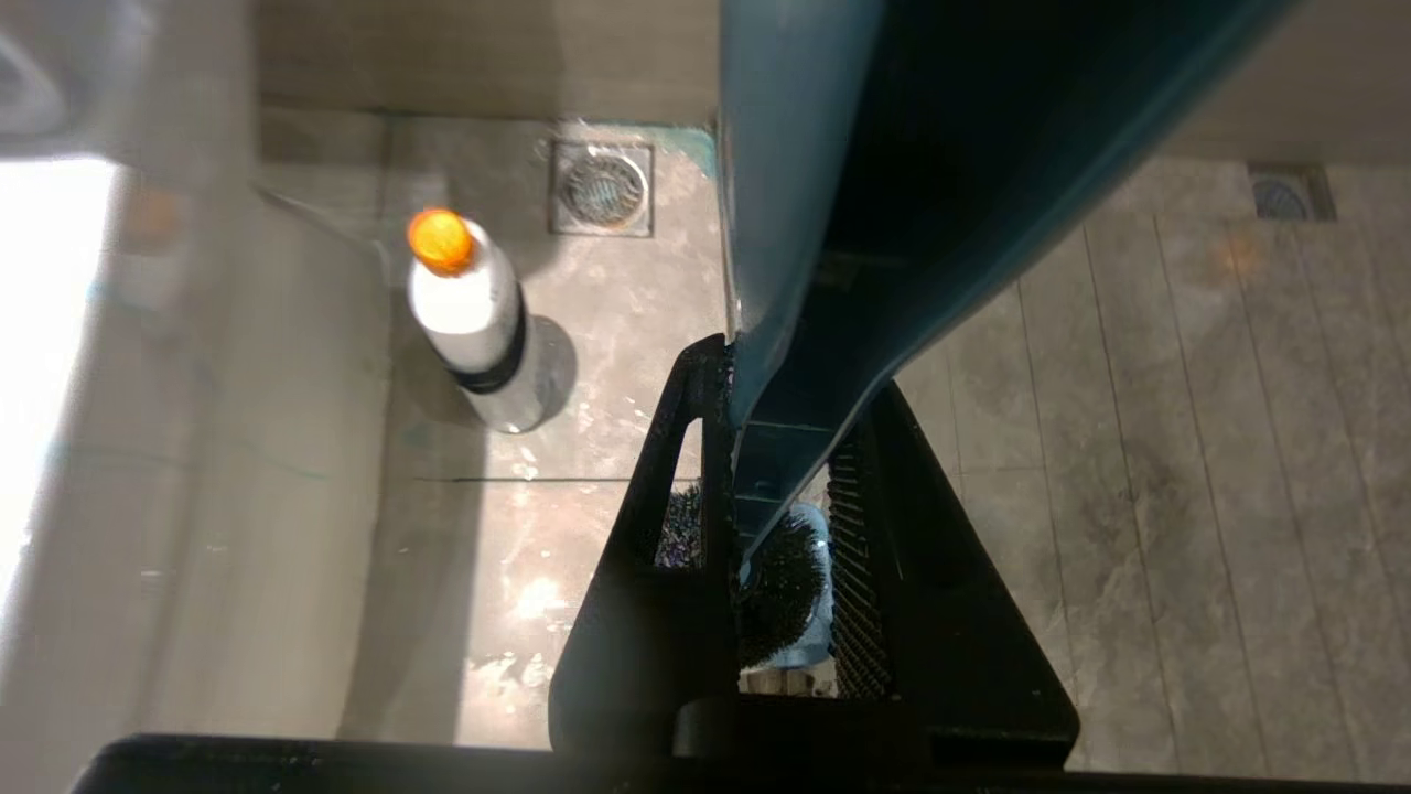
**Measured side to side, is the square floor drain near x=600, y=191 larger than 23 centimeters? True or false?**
False.

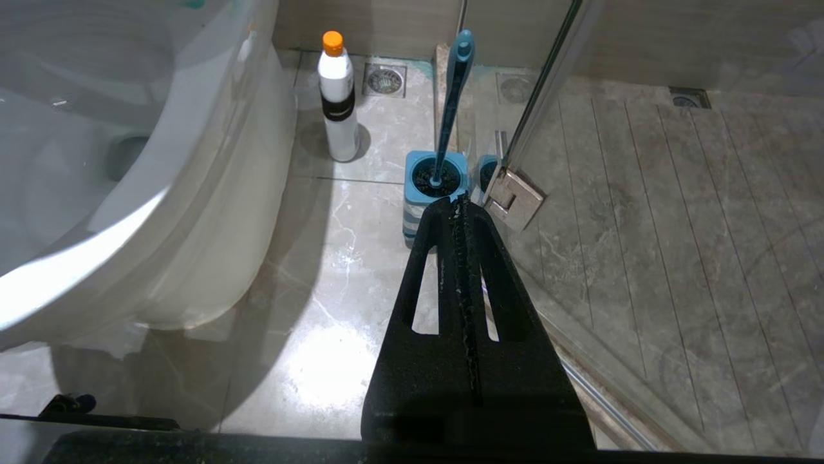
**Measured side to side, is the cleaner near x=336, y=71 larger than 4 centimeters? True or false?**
True.

